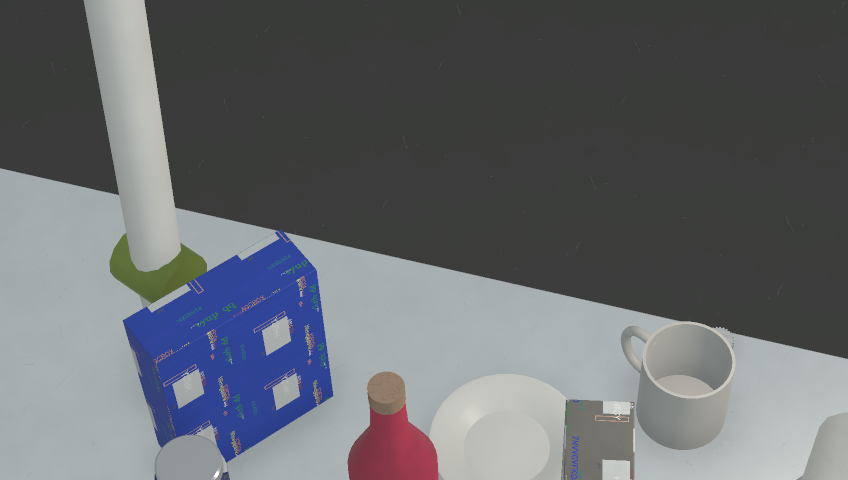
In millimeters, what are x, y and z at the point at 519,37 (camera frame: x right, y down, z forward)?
(166, -352, 3068)

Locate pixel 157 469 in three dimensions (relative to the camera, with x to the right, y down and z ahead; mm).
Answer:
(-234, 201, 1550)

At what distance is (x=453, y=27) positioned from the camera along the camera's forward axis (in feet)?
10.129

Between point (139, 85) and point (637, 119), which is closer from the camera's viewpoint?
point (139, 85)

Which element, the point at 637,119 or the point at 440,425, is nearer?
the point at 440,425

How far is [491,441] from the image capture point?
1.706 metres

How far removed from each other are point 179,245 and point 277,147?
4.390 feet

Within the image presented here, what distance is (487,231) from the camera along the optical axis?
281.1cm

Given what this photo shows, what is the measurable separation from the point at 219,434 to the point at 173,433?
5.5 cm

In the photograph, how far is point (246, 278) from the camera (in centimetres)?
157.6

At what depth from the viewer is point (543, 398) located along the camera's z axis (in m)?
1.722

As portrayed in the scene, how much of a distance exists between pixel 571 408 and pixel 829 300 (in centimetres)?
139.3

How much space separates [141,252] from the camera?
1.581 meters

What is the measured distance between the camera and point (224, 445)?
168.2 cm

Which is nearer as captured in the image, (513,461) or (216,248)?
(513,461)

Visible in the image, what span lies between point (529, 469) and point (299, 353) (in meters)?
0.247

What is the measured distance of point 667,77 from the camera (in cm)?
300.0
